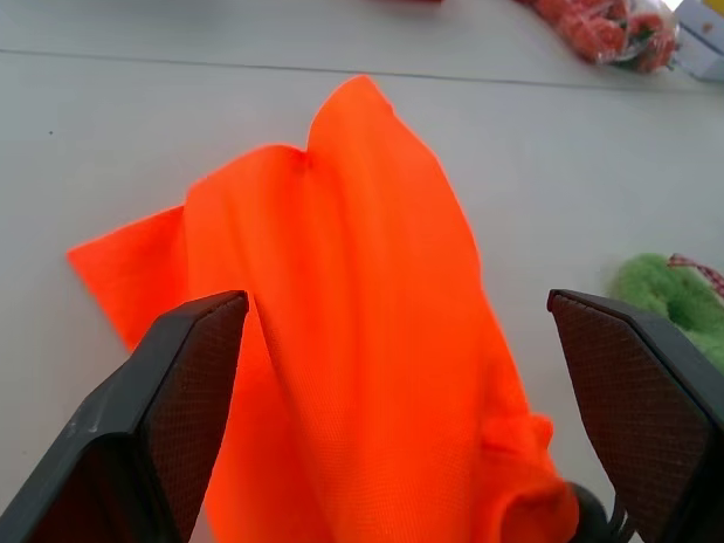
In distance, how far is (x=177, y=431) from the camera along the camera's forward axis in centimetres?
6.6

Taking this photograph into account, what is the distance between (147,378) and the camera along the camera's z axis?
64mm

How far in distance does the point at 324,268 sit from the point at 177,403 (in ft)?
0.227

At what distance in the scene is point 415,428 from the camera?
94 mm

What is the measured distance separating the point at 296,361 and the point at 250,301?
25 millimetres

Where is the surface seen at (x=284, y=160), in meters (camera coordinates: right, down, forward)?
(-0.029, -0.041, 0.171)

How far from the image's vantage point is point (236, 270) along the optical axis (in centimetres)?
13.0

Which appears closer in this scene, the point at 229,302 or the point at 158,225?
the point at 229,302

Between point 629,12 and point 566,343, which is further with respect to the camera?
point 629,12

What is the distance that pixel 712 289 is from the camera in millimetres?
227

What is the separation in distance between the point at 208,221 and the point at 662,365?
0.421 ft

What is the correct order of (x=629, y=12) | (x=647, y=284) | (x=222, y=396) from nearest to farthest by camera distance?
(x=222, y=396) < (x=647, y=284) < (x=629, y=12)

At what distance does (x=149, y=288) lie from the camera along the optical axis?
145 millimetres

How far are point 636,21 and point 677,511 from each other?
0.527 m

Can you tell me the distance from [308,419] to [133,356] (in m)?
0.040

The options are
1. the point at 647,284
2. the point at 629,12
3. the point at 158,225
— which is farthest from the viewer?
the point at 629,12

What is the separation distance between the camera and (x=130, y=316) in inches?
5.45

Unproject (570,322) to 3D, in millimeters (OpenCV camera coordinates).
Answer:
(44, 11, 97)

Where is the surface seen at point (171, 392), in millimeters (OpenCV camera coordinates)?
(-27, 17, 65)

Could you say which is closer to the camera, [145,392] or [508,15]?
[145,392]

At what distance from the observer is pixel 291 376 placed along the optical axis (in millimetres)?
104

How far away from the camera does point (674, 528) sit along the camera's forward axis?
6.4cm
